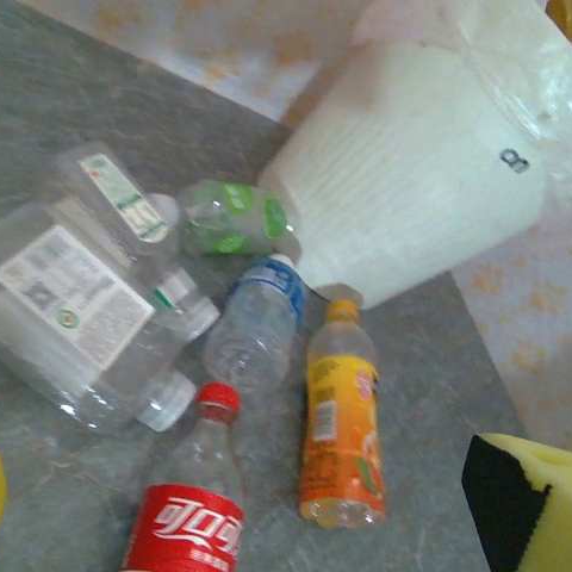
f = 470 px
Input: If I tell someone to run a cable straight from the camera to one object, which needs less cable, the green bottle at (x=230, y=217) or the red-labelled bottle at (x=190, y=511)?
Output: The red-labelled bottle
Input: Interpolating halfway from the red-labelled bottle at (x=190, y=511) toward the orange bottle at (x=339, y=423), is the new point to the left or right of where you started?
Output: Right
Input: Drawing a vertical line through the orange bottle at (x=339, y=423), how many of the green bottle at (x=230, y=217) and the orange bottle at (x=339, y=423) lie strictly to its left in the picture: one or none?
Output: One
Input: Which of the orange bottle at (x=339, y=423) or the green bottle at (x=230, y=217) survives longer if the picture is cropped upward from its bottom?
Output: The green bottle
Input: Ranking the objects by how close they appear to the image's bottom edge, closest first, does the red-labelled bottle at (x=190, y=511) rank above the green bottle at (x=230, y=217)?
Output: Yes
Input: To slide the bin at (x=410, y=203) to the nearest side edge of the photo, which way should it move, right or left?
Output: Right
